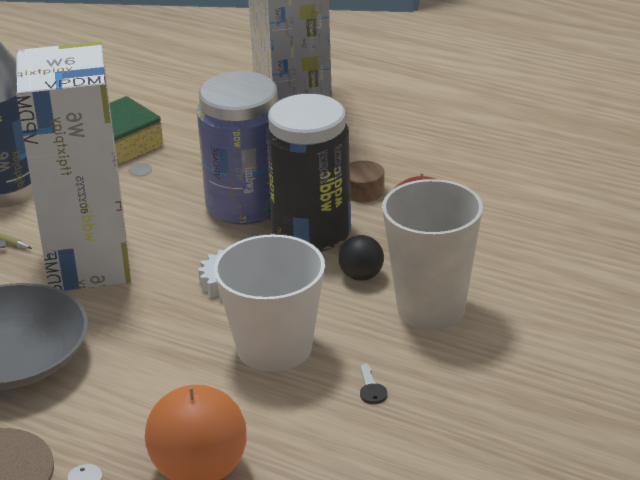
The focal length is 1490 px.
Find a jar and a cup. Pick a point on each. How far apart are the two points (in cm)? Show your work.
Jar: pixel (236, 145), depth ~ 132.3 cm
Cup: pixel (431, 256), depth ~ 118.5 cm
Gap across the image ~ 19.0 cm
Depth gap = 132.3 - 118.5 = 13.8 cm
Total distance = sqrt(gap across the image**2 + depth gap**2) = sqrt(19.0**2 + 13.8**2) = 23.5 cm
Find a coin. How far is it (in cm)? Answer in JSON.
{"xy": [140, 169], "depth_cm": 146.1}
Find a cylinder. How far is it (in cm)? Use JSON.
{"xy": [366, 181], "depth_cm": 139.0}
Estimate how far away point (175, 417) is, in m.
1.060
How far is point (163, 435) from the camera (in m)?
1.059
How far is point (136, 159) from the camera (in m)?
1.481
